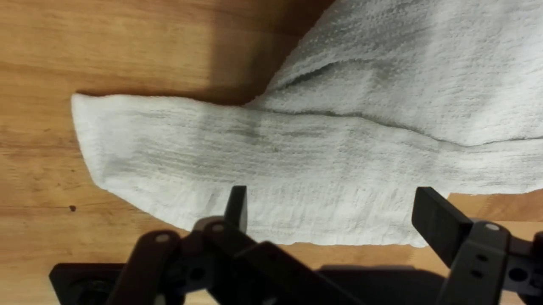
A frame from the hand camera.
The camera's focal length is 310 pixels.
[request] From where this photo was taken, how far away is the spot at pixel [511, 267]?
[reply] Maybe 11.2 cm.
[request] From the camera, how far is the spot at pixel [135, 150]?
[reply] Roughly 21.8 cm.
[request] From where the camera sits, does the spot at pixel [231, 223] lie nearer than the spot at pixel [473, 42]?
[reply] yes
